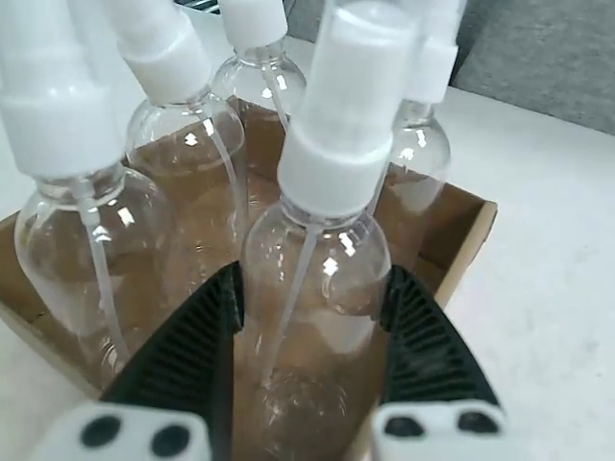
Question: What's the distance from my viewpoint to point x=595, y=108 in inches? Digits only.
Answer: 12.5

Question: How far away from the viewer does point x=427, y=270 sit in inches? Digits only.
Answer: 8.9

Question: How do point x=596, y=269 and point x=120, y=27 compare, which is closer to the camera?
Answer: point x=120, y=27

